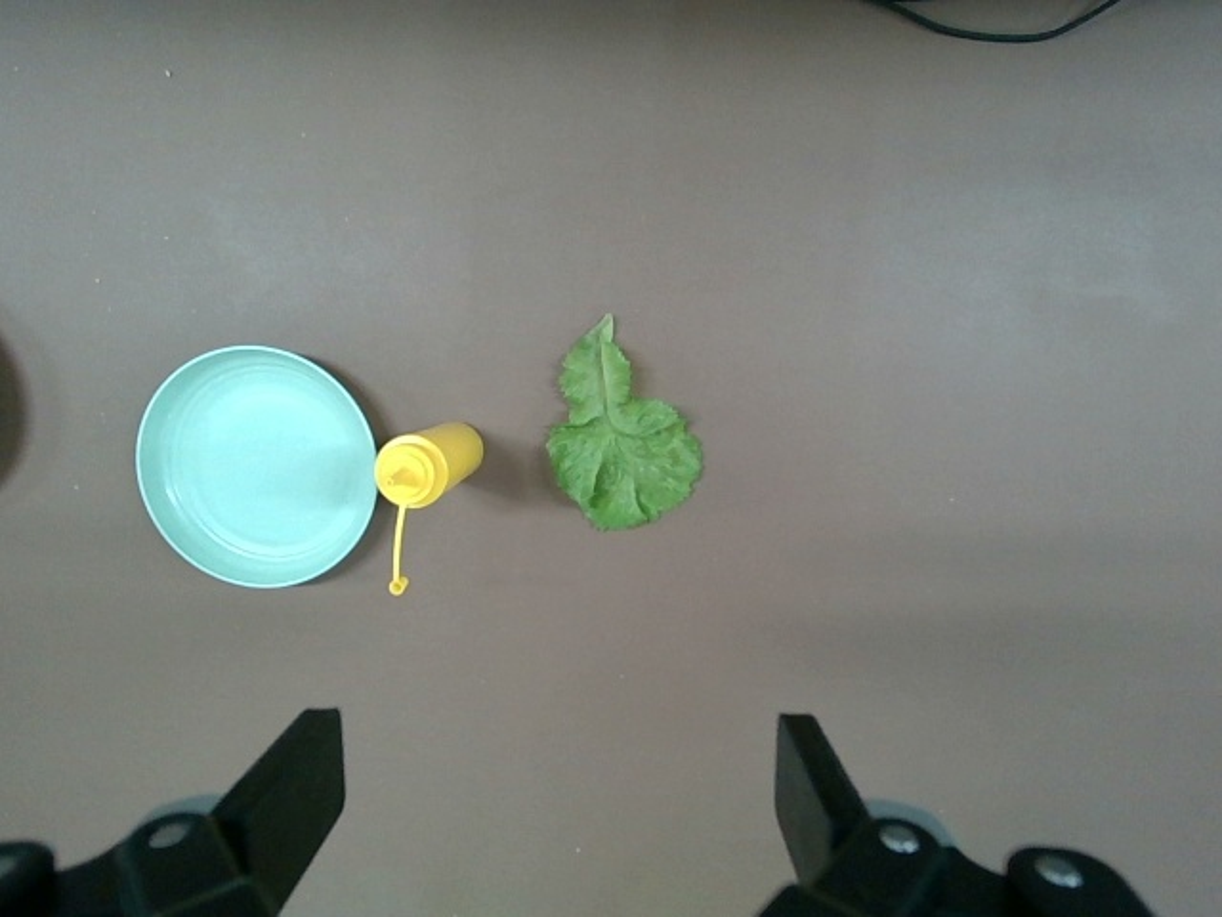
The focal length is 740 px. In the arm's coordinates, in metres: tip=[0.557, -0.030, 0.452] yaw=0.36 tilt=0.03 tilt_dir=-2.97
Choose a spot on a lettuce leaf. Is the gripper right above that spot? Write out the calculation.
Lettuce leaf: at (625, 453)
Spot straight below the gripper: (612, 475)
Error right in the image ≈ 0.011 m
Error up in the image ≈ 0.017 m
Image right, in the arm's axes = (cos(yaw), sin(yaw)) = (cos(0.36), sin(0.36)) = (0.936, 0.352)
Image up, in the arm's axes = (-sin(yaw), cos(yaw)) = (-0.352, 0.936)
Move = error right * image right + error up * image up = 0.011 * (0.936, 0.352) + 0.017 * (-0.352, 0.936) = (0.004, 0.020) m
New position = tip + move = (0.557, -0.030) + (0.004, 0.020) = (0.561, -0.010) m
Distance to move = sqrt(0.004^2 + 0.020^2) = 0.02040 m
Lined up (within 0.02 m)? 0.02040 >= 0.02, so no
